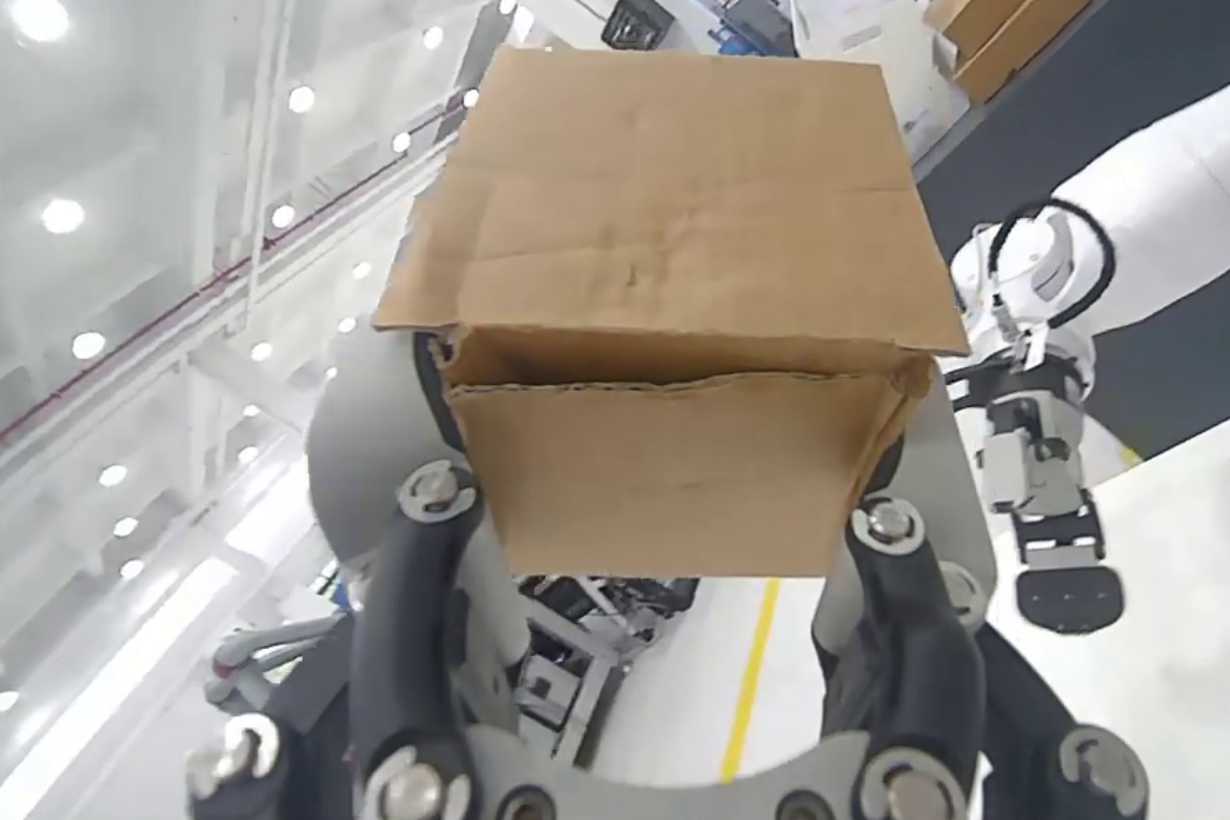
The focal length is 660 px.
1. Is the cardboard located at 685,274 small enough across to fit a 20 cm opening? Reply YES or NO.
YES
